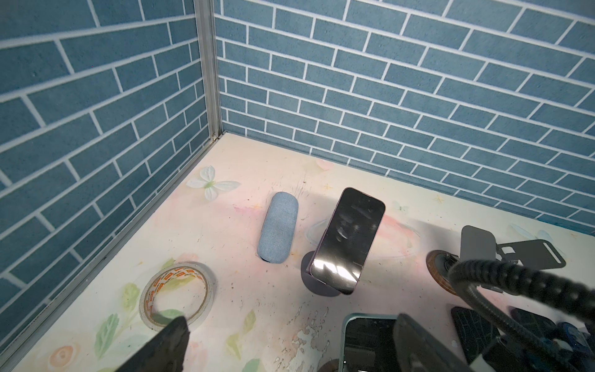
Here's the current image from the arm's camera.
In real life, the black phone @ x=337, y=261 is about 5.7 inches long.
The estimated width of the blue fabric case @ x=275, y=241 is 2.4 inches.
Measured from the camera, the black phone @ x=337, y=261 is 12.4 inches away.
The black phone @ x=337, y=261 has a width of 2.8 inches.
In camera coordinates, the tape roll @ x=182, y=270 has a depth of 13.0 inches.
